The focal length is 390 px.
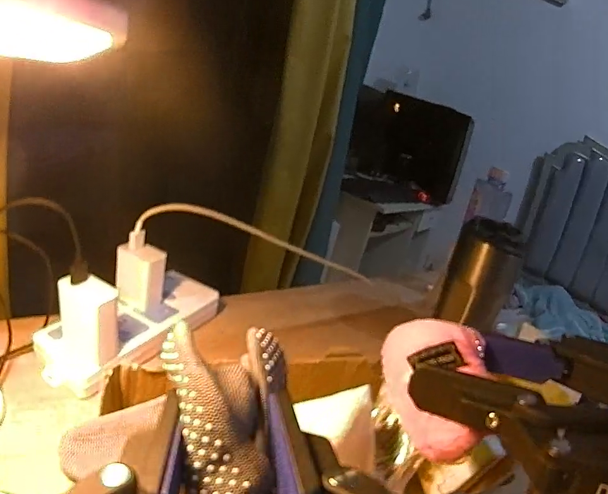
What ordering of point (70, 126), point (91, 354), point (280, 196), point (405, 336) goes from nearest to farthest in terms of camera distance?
point (405, 336) < point (91, 354) < point (70, 126) < point (280, 196)

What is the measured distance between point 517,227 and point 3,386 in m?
2.217

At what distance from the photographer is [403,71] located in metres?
1.891

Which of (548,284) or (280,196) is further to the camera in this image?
(548,284)

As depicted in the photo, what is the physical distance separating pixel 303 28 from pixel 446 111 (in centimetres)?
111.1

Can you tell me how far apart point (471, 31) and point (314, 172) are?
1.565 meters

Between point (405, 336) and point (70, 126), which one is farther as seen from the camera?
point (70, 126)

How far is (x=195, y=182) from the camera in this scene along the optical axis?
883 mm

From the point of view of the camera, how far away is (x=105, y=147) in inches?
25.71

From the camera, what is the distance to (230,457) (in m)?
0.086

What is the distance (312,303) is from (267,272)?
1.723ft

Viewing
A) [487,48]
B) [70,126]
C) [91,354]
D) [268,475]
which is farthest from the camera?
[487,48]

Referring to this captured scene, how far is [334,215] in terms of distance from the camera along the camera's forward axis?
1.281 meters

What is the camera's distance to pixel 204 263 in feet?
3.286

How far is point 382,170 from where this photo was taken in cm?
184.9

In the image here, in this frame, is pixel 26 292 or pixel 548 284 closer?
pixel 26 292

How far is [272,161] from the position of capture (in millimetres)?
905

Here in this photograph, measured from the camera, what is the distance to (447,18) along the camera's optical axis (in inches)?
70.07

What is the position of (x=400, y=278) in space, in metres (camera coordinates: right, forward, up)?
(0.164, 0.643, -0.050)

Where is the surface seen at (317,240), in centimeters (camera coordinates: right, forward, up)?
(4.1, 116.6, 1.9)

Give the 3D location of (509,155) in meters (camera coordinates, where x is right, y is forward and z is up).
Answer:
(1.126, 1.850, 0.521)

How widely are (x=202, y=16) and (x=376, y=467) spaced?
928 millimetres

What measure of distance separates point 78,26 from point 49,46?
0.021 metres
